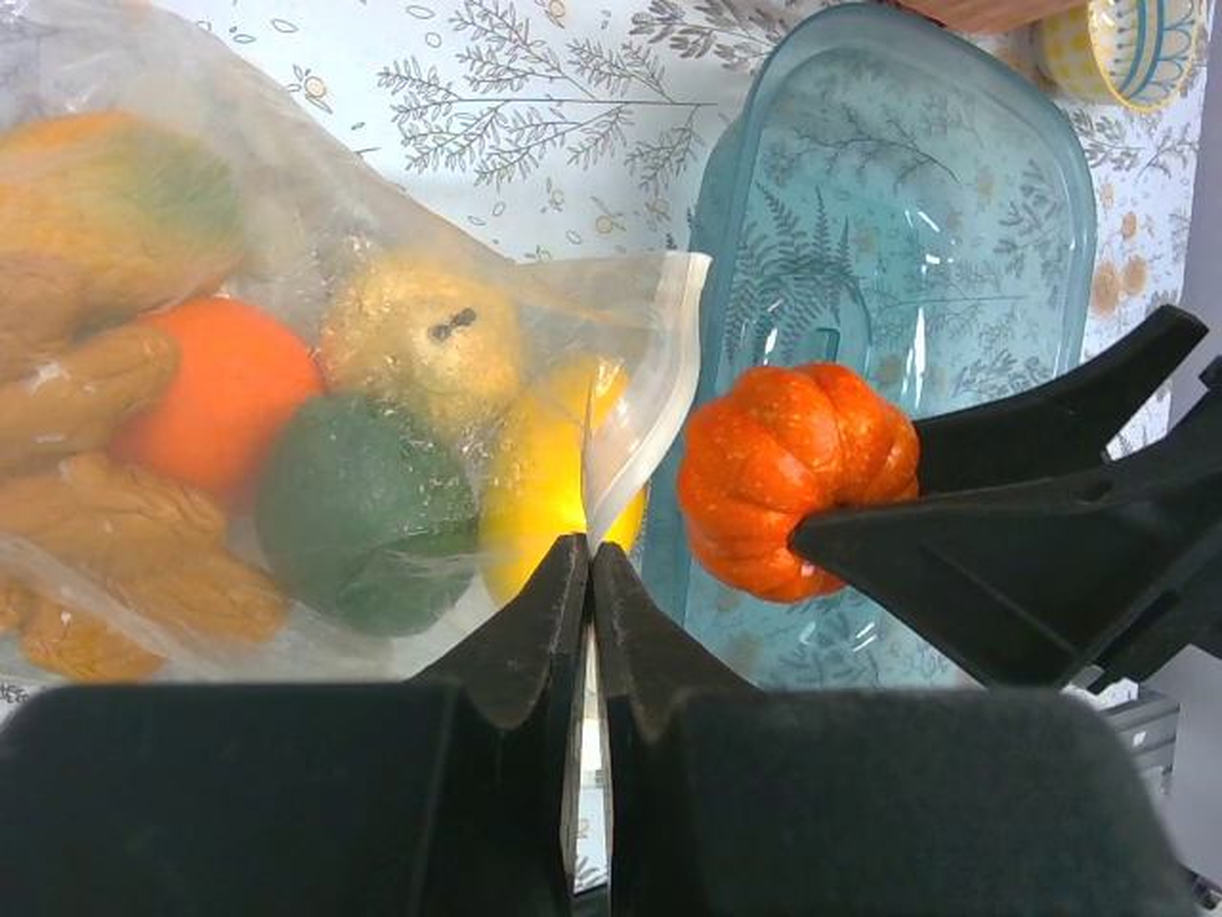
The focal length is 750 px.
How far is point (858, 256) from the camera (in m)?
0.437
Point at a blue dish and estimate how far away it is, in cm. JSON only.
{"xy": [898, 201], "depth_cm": 44.7}
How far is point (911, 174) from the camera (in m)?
0.450
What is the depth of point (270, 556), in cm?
23.1
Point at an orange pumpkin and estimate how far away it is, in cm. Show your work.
Location: (795, 444)
Edges: (709, 572), (864, 381)
Apparent size = √((864 − 709)² + (572 − 381)²) = 246 px
Actual size ≈ 7.8 cm
Distance = focal length × actual size ÷ apparent size = 750 × 7.8 ÷ 246 = 23.8 cm
